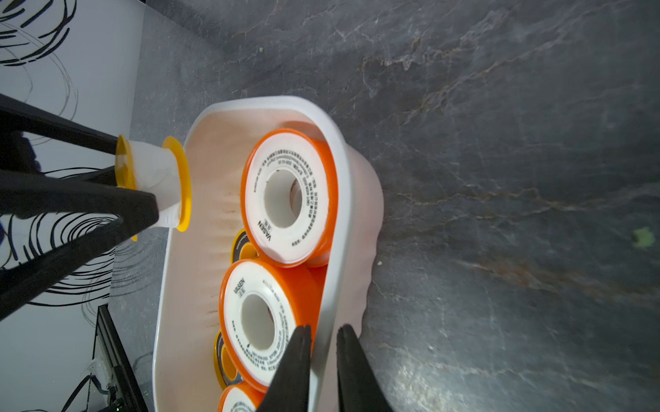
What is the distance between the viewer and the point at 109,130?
531 millimetres

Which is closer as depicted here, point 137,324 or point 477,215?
point 477,215

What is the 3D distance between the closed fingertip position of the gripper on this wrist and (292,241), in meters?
0.05

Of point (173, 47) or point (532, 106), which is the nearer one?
point (532, 106)

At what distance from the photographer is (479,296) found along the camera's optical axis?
4.56 inches

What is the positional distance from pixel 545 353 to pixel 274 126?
0.557 feet

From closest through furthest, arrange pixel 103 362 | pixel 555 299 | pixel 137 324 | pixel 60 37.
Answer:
pixel 555 299
pixel 137 324
pixel 60 37
pixel 103 362

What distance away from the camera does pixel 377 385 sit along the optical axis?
0.07 m

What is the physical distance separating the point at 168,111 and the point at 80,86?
0.29 meters

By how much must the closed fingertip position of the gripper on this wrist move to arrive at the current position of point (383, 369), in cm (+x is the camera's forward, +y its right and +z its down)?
(4.8, 3.7, 4.5)

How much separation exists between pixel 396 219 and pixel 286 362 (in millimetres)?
98

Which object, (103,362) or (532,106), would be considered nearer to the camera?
(532,106)

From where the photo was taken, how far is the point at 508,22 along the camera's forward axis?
11.4 cm

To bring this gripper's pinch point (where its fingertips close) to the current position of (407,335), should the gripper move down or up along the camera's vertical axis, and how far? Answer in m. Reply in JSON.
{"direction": "down", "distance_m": 0.021}

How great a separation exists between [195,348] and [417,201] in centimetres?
23.1

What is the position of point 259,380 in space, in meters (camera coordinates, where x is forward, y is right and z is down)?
(0.137, -0.038, 0.098)

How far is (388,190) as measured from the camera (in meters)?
0.15

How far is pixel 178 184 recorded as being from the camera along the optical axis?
0.13 metres

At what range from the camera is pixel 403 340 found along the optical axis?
0.448 ft

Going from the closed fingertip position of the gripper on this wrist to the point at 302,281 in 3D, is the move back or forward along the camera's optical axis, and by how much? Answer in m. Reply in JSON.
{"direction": "forward", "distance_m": 0.035}

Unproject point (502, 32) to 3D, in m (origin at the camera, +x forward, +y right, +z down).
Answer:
(0.115, 0.090, -0.080)

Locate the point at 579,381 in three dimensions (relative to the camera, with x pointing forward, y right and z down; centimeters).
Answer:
(9.4, 10.5, 6.7)

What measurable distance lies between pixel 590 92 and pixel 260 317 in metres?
0.19

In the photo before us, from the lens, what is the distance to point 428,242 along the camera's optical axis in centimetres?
13.1

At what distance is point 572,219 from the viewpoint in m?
0.10

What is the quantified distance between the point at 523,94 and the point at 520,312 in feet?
0.31

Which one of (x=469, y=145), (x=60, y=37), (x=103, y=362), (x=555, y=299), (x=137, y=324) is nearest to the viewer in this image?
(x=555, y=299)
